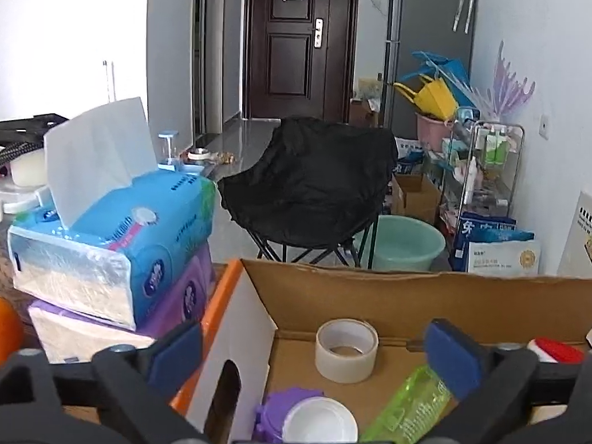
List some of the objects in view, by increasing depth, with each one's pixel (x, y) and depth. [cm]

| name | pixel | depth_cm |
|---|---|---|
| blue tissue pack | [127, 250] | 22.1 |
| purple container | [271, 416] | 23.6 |
| purple tissue pack | [64, 336] | 23.9 |
| white tape roll | [358, 336] | 30.9 |
| black folding chair | [319, 187] | 153.7 |
| green plastic basin | [403, 244] | 182.4 |
| cardboard box | [415, 196] | 203.1 |
| cardboard box | [360, 114] | 408.5 |

